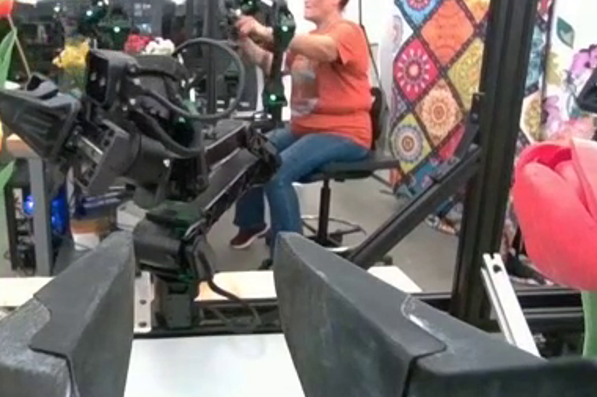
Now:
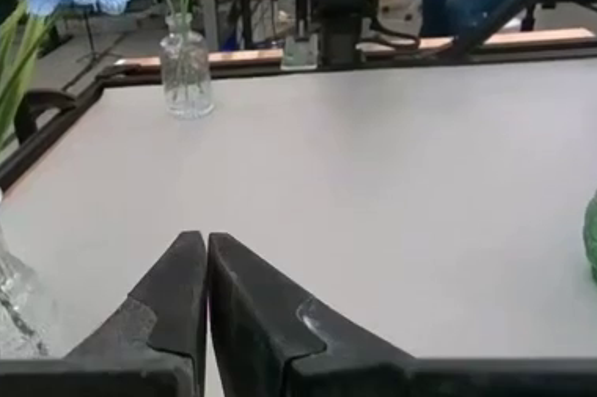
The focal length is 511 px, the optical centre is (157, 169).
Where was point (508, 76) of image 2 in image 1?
hidden
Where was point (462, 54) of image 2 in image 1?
hidden
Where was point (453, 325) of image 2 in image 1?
out of view
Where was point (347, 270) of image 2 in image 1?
out of view
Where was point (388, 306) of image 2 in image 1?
out of view
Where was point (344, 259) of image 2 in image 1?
out of view
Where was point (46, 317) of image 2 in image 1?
out of view
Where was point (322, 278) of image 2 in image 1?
out of view
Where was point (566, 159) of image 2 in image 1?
out of view
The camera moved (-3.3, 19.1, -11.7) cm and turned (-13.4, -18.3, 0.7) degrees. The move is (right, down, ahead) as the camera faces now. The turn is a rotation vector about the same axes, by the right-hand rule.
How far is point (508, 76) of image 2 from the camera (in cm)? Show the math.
Same point in image 1: hidden, so can't triangulate
Depth by eye ≈ 63.3 cm
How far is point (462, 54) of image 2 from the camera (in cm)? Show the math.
Same point in image 1: hidden, so can't triangulate
Depth by eye ≈ 68.1 cm
